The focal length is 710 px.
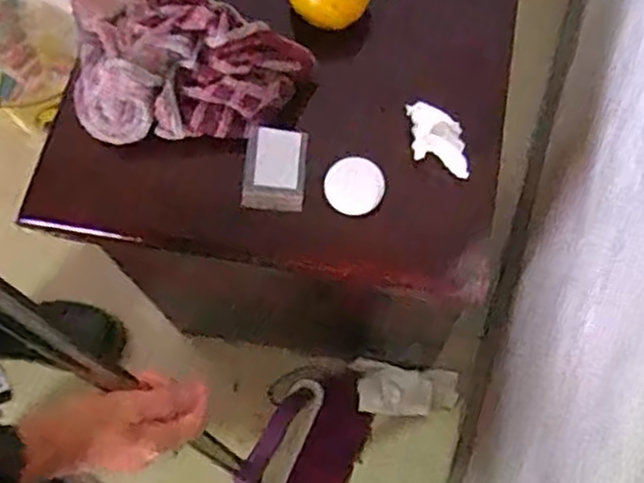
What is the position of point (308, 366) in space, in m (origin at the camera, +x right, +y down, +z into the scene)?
(-0.019, 0.177, 1.012)

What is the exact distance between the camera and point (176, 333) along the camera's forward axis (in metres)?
1.05

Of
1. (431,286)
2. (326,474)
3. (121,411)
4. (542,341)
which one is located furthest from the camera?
(326,474)

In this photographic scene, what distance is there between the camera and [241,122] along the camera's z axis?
0.60 meters

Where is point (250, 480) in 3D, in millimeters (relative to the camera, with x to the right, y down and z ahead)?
(-87, 290, 871)

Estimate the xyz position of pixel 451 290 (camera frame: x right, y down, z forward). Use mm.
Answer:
(103, 39, 562)

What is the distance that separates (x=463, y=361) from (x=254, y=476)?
0.32m

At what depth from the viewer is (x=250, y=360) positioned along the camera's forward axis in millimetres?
1026

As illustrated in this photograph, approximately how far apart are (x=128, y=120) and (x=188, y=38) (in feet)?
0.27

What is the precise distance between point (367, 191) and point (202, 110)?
150 millimetres

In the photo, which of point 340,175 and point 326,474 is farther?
point 326,474

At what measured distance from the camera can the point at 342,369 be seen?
1.00 metres

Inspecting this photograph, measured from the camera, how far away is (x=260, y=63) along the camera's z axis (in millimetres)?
595

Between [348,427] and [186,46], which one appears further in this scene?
[348,427]

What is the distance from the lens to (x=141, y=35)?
1.931 ft

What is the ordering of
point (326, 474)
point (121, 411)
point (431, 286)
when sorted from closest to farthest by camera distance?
point (121, 411)
point (431, 286)
point (326, 474)

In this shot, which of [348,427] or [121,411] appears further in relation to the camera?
[348,427]

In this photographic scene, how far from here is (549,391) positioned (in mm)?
594

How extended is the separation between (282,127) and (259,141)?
2.3cm

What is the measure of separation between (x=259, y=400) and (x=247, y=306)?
23.1 cm

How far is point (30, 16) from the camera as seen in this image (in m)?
1.04

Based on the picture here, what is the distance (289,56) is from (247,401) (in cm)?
56.3

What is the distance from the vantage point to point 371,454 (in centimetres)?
96.8
